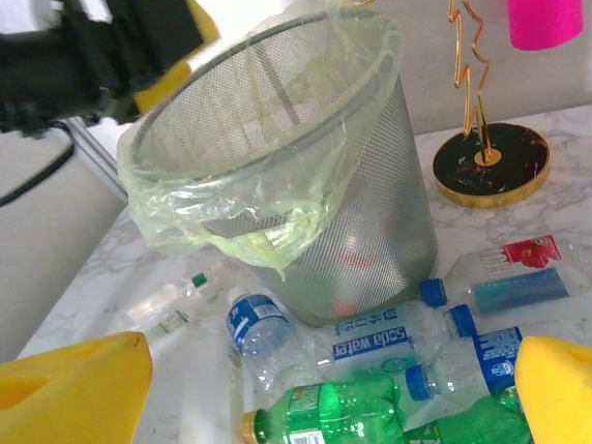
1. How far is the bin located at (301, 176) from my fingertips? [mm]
190 mm
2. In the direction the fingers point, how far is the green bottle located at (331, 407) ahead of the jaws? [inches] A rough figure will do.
7 in
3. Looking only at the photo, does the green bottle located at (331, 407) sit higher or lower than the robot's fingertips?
lower
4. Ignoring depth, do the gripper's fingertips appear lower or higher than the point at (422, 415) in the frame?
higher
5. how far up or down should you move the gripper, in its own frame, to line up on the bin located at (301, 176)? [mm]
29 mm down
